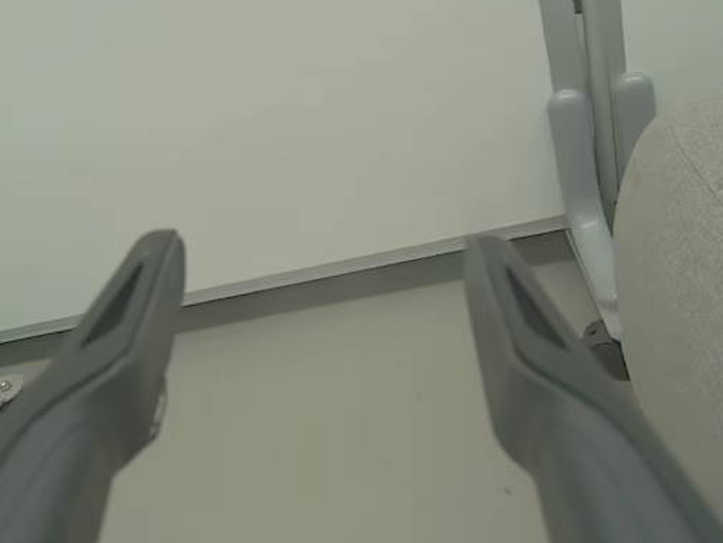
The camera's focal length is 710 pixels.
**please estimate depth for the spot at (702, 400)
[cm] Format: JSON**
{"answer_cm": 39.4}

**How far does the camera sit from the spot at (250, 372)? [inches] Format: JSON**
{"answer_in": 35.6}

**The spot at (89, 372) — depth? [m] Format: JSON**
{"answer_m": 0.083}

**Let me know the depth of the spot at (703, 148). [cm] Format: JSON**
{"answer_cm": 44.7}

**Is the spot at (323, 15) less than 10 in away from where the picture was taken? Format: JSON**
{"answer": false}

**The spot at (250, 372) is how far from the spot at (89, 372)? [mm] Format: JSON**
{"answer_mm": 836}

